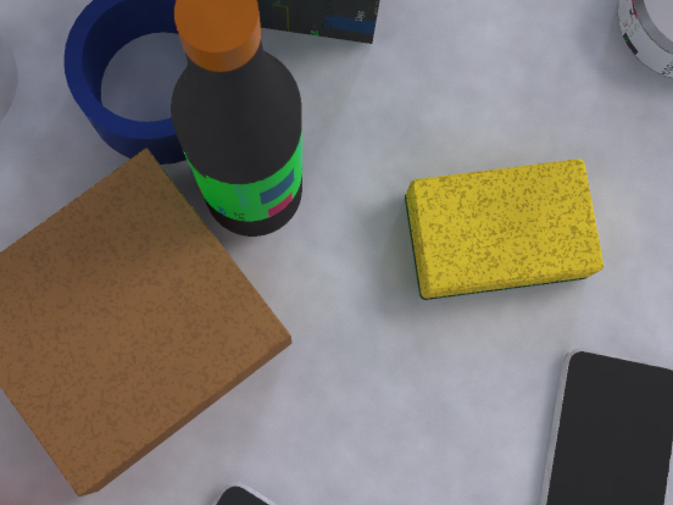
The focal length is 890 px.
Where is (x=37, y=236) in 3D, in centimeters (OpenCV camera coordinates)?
(-16.5, -0.9, 48.5)

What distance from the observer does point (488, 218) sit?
0.513m

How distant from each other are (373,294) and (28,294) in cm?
19.8

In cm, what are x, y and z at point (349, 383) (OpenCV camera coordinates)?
(0.8, 7.8, 52.2)

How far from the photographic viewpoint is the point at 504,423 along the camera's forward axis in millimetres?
520

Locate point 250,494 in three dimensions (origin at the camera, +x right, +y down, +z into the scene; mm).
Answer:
(-49, 138, 499)

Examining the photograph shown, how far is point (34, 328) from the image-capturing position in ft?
1.559

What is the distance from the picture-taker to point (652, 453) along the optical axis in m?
0.512

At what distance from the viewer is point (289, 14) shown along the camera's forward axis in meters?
0.540

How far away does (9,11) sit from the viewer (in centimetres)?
56.1

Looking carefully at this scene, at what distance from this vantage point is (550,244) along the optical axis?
51.1 centimetres

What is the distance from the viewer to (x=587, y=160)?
0.554 meters

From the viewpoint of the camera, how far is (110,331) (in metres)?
0.476
